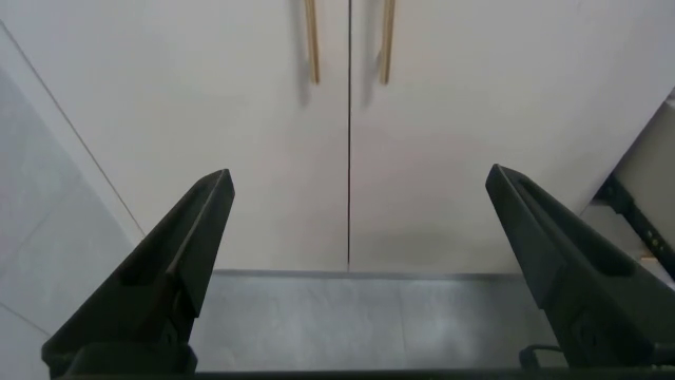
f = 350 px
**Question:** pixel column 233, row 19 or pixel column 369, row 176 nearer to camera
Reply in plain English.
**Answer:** pixel column 233, row 19

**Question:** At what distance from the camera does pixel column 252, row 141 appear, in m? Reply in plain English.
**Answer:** Around 0.457 metres.

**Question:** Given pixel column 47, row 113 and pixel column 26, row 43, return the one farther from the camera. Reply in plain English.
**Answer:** It would be pixel column 47, row 113.

